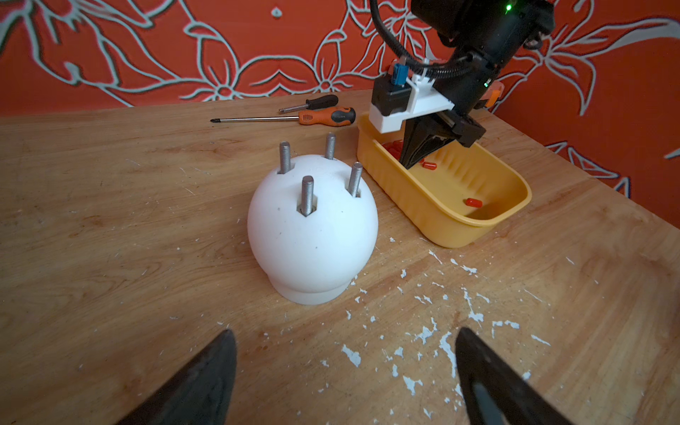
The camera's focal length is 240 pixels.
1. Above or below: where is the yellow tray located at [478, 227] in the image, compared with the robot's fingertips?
The yellow tray located at [478, 227] appears above the robot's fingertips in the image.
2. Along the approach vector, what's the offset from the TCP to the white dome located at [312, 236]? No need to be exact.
8 cm or so.
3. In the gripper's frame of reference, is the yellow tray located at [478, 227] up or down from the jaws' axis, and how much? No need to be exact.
It's 5 cm down in the gripper's frame.
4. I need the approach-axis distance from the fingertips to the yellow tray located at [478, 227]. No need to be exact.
Around 16 cm to go.
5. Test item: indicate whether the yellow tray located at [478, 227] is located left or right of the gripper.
Going by the photo, right.
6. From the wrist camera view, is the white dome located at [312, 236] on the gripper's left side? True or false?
true
